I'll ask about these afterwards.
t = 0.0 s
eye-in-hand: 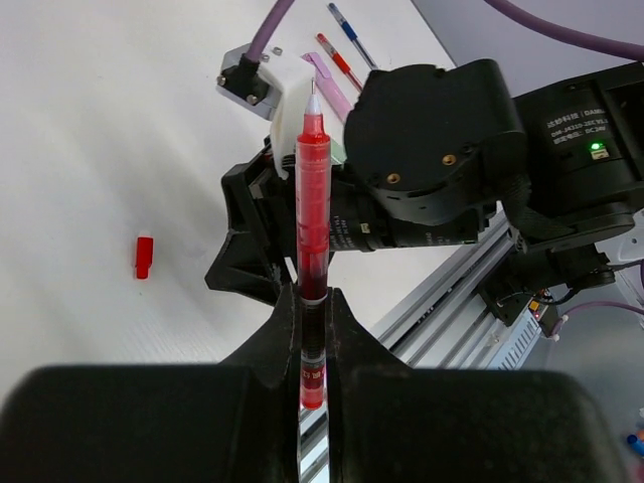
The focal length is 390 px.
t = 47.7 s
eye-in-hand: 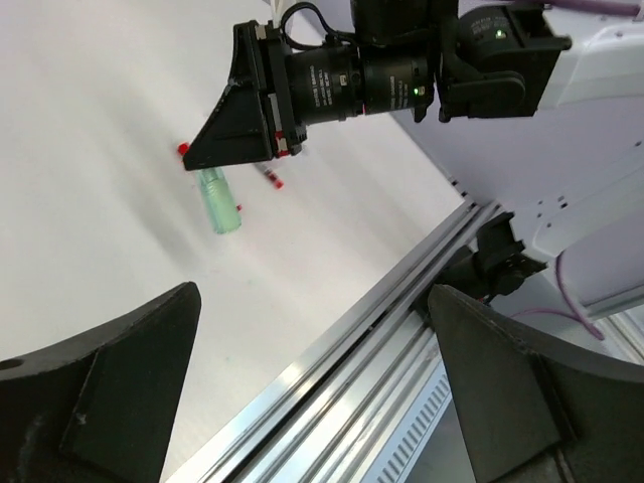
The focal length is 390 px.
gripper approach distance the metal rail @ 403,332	166 mm
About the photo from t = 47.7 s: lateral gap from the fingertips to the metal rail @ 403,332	105 mm to the right
